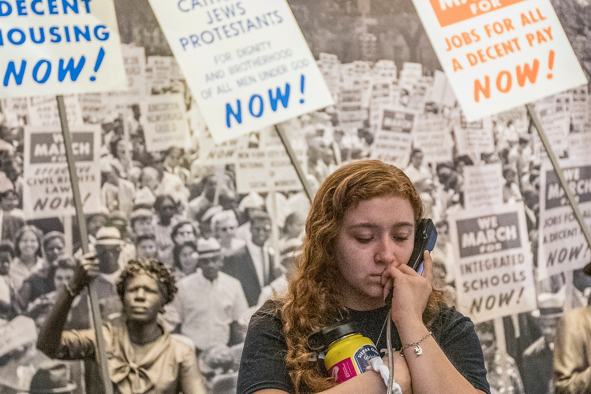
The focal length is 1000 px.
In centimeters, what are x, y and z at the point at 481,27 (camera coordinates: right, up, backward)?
(70, 64, -374)

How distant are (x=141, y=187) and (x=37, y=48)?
2.75 feet

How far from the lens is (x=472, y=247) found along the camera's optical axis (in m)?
4.35

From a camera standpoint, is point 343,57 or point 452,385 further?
point 343,57

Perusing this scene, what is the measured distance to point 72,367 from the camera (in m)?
3.91

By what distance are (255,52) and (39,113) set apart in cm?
100

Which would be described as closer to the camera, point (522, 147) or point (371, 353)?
point (371, 353)

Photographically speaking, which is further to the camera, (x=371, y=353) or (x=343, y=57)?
(x=343, y=57)

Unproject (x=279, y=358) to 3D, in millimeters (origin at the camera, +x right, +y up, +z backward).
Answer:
(-24, -253, -1597)

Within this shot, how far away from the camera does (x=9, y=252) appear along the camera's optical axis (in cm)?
395

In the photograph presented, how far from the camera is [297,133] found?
4.31 m

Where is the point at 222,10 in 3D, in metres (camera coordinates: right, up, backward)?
(-0.27, 0.69, -3.67)

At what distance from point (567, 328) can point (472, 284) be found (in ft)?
1.43

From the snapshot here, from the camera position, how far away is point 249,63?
11.9 feet

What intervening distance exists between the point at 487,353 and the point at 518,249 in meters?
0.47

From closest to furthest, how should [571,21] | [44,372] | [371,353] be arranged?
[371,353]
[44,372]
[571,21]

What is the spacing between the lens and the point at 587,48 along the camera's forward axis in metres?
4.64

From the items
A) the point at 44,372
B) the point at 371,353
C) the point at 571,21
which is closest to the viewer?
the point at 371,353

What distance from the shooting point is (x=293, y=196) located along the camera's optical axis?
14.0ft

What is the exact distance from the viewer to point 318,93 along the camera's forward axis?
3647 mm

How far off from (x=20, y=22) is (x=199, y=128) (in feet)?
3.22

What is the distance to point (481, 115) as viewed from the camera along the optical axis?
11.9 ft

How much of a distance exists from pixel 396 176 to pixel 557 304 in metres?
2.83
